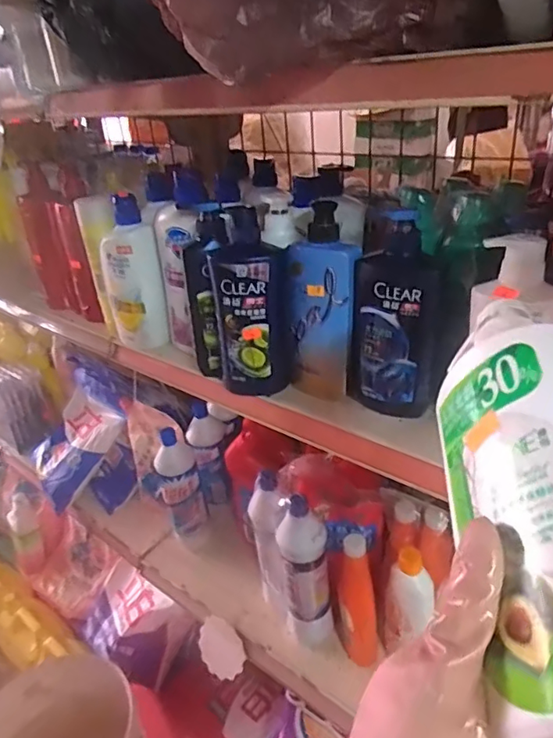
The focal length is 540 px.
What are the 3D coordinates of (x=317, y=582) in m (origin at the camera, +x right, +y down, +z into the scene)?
(0.061, 0.316, 0.804)

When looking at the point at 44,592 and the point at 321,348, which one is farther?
the point at 44,592

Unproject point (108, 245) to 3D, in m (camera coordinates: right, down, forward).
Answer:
(-0.235, -0.172, 0.754)

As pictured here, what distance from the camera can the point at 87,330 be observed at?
125.3 centimetres

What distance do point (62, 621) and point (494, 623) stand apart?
1.447m

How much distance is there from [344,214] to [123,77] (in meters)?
0.318

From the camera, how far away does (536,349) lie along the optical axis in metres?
0.248

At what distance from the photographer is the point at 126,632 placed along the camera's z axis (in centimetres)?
117.0

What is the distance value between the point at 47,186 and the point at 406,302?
69.0cm

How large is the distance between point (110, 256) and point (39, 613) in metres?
1.078

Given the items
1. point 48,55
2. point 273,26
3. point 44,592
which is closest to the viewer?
point 273,26

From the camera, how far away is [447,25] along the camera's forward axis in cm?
40.5

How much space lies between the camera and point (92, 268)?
841mm

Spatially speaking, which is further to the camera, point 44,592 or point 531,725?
point 44,592

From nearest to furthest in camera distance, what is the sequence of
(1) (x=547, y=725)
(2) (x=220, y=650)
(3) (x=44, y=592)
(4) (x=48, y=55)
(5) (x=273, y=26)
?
(1) (x=547, y=725) < (5) (x=273, y=26) < (4) (x=48, y=55) < (2) (x=220, y=650) < (3) (x=44, y=592)

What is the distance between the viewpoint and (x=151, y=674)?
120.6cm

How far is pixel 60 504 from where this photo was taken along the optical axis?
3.976 feet

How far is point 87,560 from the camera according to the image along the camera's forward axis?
1.435 meters

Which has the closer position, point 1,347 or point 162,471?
point 162,471

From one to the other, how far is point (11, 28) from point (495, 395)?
728 mm

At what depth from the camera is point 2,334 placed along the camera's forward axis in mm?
1483

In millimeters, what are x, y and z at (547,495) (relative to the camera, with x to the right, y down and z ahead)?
(106, 49, 211)

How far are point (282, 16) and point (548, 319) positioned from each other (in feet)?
1.071
